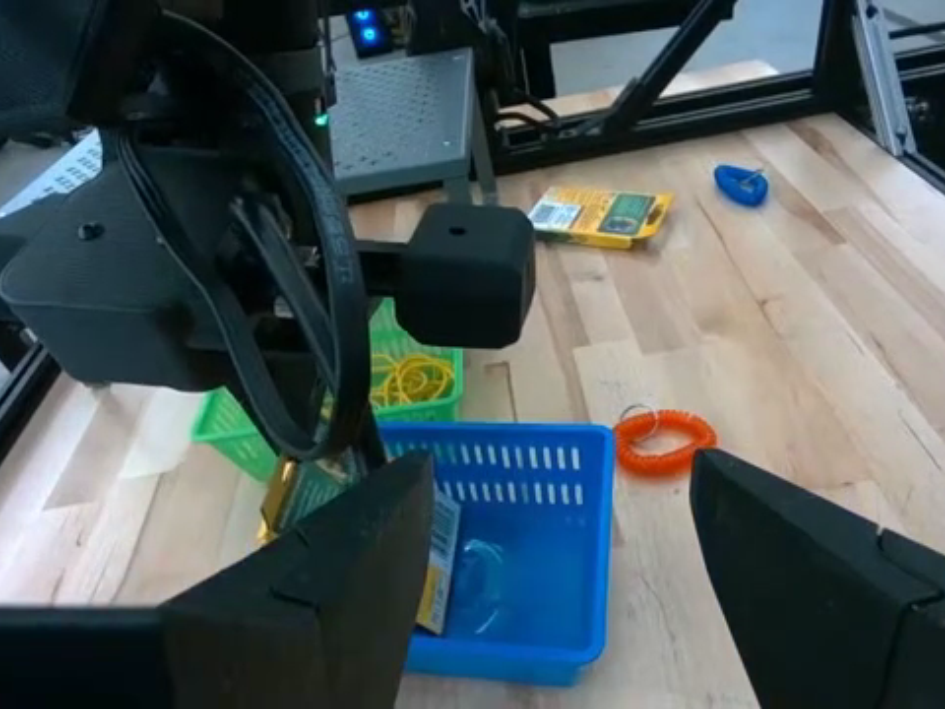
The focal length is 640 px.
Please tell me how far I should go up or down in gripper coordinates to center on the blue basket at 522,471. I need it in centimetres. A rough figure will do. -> 11 centimetres down.
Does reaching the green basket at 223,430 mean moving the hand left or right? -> Left.
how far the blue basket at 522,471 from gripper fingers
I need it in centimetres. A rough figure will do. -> Around 22 centimetres.
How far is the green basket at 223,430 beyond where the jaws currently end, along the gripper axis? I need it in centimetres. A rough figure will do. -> Around 23 centimetres.
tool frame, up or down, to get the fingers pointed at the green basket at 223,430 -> Down.
